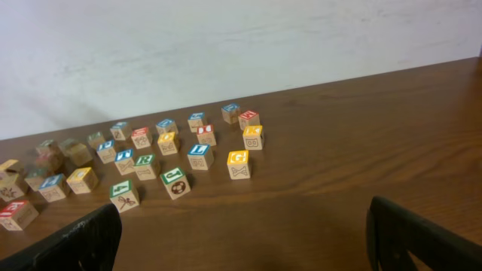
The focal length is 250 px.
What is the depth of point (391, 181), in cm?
30.4
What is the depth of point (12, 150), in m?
0.61
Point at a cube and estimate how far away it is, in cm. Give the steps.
Pixel: (175, 180)
Opposite edges: (170, 171), (182, 195)
Span in pixels = √((182 - 170)² + (195 - 171)²) = 27 px
Actual span ≈ 3.9 cm
Distance = focal length × actual span / span in pixels = 250 × 3.9 / 27 = 36.1 cm
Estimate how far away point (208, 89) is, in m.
0.61
